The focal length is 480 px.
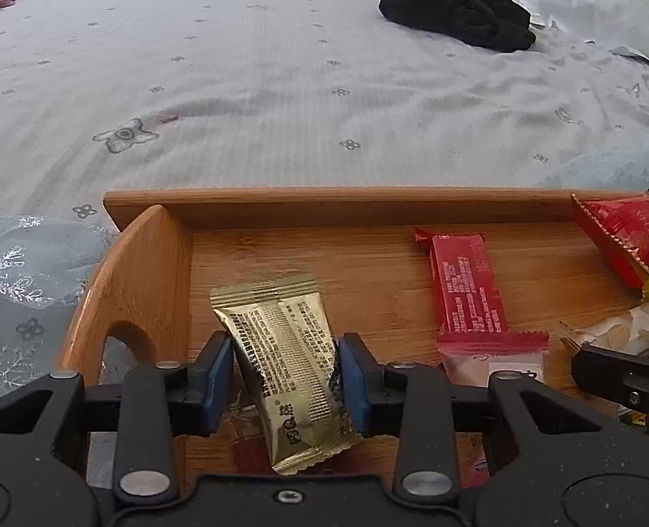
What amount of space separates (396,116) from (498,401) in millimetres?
305

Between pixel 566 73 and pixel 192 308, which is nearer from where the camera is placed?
pixel 192 308

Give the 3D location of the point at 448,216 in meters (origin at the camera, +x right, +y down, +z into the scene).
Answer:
(0.063, -0.024, 0.240)

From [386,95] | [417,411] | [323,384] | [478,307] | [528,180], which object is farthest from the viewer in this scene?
[386,95]

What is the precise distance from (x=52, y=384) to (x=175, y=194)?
14.5 cm

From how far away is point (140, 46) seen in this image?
0.454 metres

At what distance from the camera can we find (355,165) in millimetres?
298

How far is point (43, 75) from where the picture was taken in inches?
15.24

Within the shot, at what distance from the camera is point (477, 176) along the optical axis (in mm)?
306

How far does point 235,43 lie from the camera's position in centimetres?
47.1

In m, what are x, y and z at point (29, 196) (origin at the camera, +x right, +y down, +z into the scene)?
(-0.171, -0.037, 0.242)

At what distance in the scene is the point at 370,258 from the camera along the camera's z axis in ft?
0.724

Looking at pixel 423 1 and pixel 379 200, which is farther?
pixel 423 1

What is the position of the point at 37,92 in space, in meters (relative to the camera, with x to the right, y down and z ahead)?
(-0.256, -0.150, 0.355)

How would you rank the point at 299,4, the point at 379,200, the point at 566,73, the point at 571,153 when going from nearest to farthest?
the point at 379,200 < the point at 571,153 < the point at 566,73 < the point at 299,4

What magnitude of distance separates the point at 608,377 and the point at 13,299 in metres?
0.223

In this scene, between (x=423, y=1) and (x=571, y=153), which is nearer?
(x=571, y=153)

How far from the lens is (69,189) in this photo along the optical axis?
0.822 feet

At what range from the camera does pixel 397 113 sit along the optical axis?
0.364 m

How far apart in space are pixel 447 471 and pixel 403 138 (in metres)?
0.296

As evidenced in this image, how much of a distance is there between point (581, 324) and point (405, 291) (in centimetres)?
8.8

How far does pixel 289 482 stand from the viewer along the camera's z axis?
0.210ft

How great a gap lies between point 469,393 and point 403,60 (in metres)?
0.444
